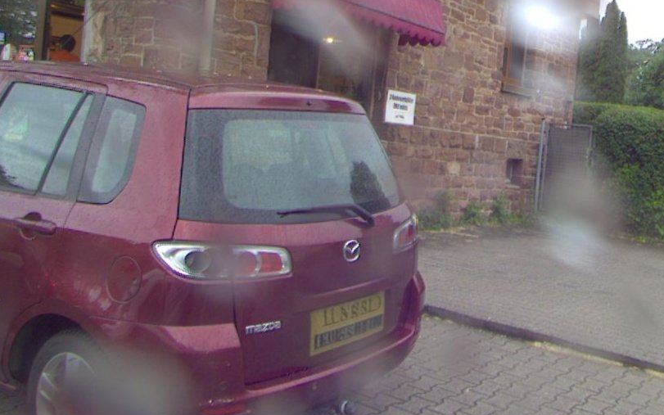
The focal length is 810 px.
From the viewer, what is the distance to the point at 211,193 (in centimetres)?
321

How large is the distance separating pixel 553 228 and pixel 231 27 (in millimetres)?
6796

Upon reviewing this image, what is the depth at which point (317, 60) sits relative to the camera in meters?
9.74

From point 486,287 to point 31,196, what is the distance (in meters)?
4.52

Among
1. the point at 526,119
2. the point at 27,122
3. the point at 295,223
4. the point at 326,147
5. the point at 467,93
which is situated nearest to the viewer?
the point at 295,223

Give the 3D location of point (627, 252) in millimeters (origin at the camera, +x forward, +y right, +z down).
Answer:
(10841, 4118, 636)

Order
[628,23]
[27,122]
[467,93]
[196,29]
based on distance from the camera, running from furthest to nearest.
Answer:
[628,23], [467,93], [196,29], [27,122]

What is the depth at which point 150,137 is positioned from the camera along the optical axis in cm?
314

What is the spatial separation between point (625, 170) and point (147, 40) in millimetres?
7853

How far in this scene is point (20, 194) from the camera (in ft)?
11.6

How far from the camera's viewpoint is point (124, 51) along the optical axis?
8.24m

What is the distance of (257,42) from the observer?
341 inches

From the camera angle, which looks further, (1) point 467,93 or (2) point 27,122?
(1) point 467,93

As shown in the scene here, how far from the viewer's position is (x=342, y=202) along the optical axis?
3492mm

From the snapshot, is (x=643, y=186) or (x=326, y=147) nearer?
(x=326, y=147)

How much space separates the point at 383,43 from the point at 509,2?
3222mm

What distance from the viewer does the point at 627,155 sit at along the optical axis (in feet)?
41.1

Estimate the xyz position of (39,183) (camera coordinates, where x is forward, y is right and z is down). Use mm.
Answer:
(3840, -1228, -106)

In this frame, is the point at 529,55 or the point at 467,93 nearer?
the point at 467,93

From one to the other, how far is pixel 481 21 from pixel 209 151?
9627mm

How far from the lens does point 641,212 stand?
12300mm

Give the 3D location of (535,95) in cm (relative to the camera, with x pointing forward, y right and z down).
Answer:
(1350, 348, -186)

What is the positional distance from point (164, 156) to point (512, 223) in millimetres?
10499
